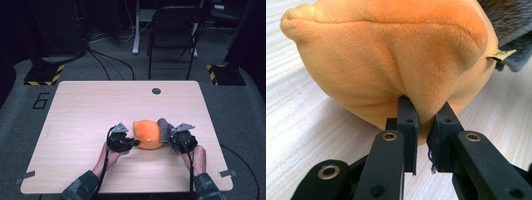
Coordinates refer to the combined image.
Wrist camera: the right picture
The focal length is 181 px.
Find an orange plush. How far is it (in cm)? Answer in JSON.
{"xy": [387, 58], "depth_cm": 9.5}
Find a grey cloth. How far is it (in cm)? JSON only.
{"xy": [515, 16], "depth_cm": 15.1}
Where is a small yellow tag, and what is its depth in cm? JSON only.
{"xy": [502, 54], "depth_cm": 10.2}
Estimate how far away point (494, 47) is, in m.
0.101
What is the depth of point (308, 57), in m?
0.091
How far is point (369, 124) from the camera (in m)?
0.159
